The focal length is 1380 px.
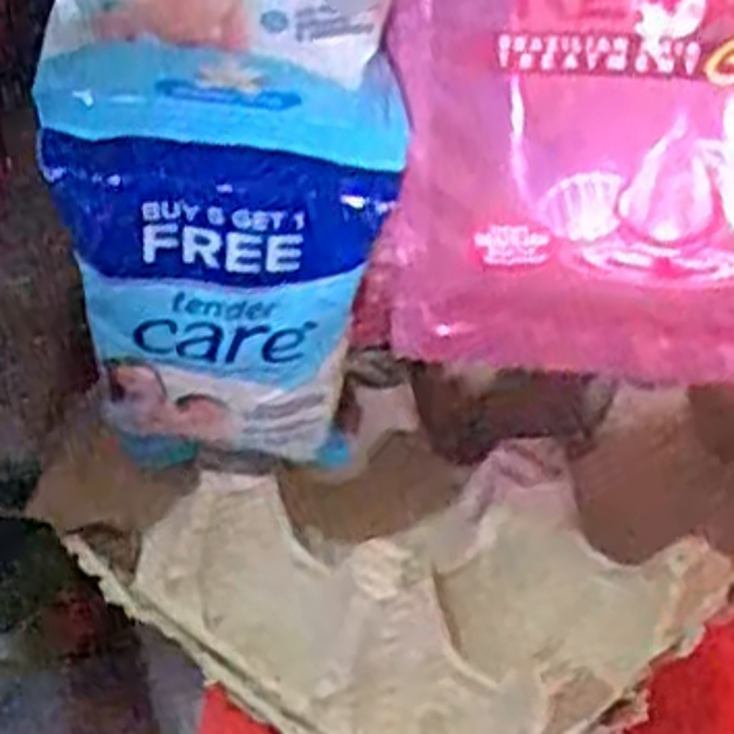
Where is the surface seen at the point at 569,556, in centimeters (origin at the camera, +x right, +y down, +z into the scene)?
(4.5, 4.3, 31.3)

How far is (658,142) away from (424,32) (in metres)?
0.039

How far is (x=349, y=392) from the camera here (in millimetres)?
337

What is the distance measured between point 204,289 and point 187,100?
0.046 meters

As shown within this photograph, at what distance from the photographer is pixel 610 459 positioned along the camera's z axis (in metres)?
0.349

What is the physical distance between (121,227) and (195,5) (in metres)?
0.062

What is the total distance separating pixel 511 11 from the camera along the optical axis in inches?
7.91

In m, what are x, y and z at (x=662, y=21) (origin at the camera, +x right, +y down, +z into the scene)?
(0.041, -0.048, 0.200)

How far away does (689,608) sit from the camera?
294 millimetres

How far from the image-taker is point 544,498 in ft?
1.022

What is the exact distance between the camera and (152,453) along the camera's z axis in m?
0.315

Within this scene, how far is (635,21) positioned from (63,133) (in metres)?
0.088

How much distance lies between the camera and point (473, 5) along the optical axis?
0.201m

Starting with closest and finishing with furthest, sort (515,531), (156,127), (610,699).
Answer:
(156,127), (610,699), (515,531)

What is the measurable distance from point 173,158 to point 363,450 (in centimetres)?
13.5

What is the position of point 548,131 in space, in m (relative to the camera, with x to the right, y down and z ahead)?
(0.027, -0.035, 0.212)

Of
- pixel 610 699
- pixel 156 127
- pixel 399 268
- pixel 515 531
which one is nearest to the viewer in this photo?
pixel 156 127

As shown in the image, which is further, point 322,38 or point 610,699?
point 610,699

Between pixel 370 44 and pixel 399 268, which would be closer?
pixel 370 44

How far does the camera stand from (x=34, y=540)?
682mm

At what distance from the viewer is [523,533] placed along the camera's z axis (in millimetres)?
312

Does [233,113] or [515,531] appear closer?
[233,113]

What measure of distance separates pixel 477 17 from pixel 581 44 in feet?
0.051
